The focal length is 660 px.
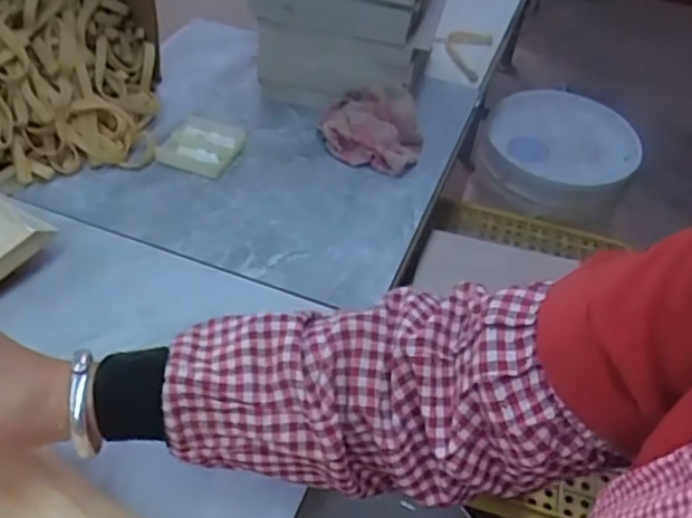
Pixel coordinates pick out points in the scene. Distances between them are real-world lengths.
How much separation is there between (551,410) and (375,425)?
9.3 cm

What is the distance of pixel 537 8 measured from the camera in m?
2.38

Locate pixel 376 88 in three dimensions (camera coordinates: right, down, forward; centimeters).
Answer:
(3.2, -17.9, 69.6)

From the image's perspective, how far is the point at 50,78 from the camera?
2.162ft

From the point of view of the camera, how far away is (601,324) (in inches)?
10.62

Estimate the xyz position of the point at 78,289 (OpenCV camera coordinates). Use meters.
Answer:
(-0.219, 0.025, 0.542)

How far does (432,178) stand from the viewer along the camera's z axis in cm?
68.1

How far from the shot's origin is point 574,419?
0.29m

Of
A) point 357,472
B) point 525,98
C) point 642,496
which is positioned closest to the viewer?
point 642,496

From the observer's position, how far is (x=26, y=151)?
2.109ft

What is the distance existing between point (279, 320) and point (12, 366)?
14.4 cm

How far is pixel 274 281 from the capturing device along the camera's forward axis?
1.878 feet

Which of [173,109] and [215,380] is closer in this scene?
[215,380]

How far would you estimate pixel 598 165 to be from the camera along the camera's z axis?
1269 millimetres

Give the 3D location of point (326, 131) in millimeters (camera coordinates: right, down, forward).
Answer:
(-21, -136, 703)

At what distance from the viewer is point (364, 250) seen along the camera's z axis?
61.6 centimetres

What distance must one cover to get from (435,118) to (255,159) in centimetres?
20.6

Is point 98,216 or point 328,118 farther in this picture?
point 328,118

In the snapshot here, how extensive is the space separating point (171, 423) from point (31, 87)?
437 mm

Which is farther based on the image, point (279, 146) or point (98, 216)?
point (279, 146)

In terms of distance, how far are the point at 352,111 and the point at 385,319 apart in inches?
15.35

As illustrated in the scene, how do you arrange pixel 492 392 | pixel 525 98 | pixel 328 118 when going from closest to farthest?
pixel 492 392, pixel 328 118, pixel 525 98
